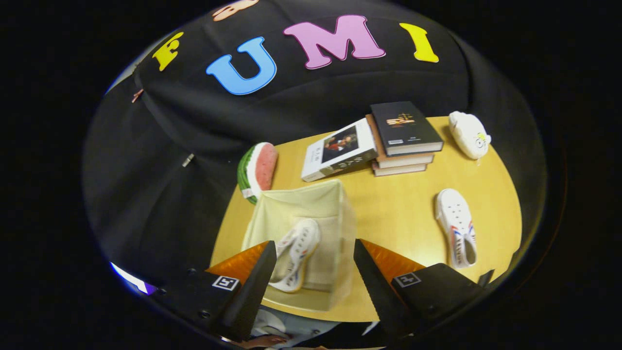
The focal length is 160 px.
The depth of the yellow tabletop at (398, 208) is 0.376 m.
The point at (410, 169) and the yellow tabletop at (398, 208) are 0.145 m apart.
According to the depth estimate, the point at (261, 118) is 0.725 m from the camera.
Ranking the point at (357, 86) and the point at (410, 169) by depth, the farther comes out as the point at (357, 86).
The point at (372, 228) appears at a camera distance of 0.372 m.
